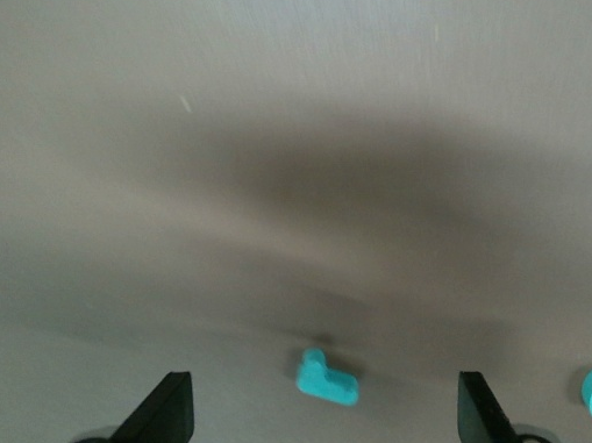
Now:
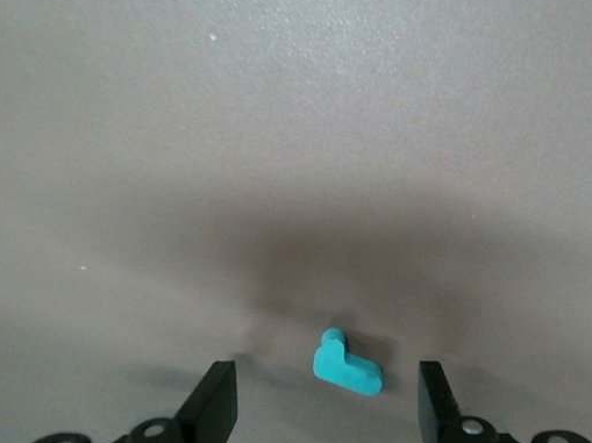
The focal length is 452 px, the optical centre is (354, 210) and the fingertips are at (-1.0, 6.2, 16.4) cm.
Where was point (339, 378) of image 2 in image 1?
[320, 390]
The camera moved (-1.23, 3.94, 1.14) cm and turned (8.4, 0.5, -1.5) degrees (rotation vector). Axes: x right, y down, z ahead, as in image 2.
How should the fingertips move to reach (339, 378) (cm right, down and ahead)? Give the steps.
Same point in image 1: (320, 390)
Lens distortion: small
Corrected for the turn = (320, 390) rotated by (-8.4, -0.5, 1.5) degrees = (307, 471)
Parallax in y = 471 − 378 = 93 px
Pixels from centre = 471 − 210 = 261 px
Depth = (focal length × move down − pixels from centre × move ahead) ÷ parallax = (452 × 3.94 − 261 × 1.14) ÷ 93 = (1780.88 − 297.54) ÷ 93 = 1483.34 ÷ 93 = 15.9 cm
Right of the camera = (x − centre x) × depth ÷ focal length = (339 − 354) × 15.9 ÷ 452 = -0.5 cm
Down from the camera = (y − centre y) × depth ÷ focal length = (378 − 210) × 15.9 ÷ 452 = 5.9 cm
From the fingertips = (right, down, depth) − fingertips = (-0.5, 5.9, 15.9) − (-1.0, 6.2, 16.4) = (0.5, -0.3, -0.5) cm
Between the fingers? yes
